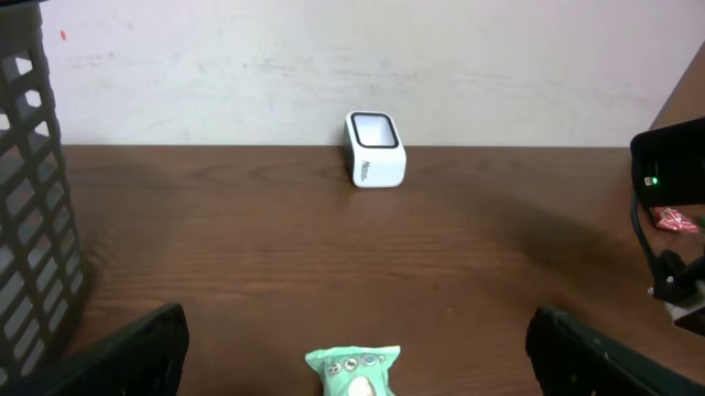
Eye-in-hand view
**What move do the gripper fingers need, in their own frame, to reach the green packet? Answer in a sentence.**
Move the gripper 0.3 cm left, 19.2 cm down and 14.0 cm forward.

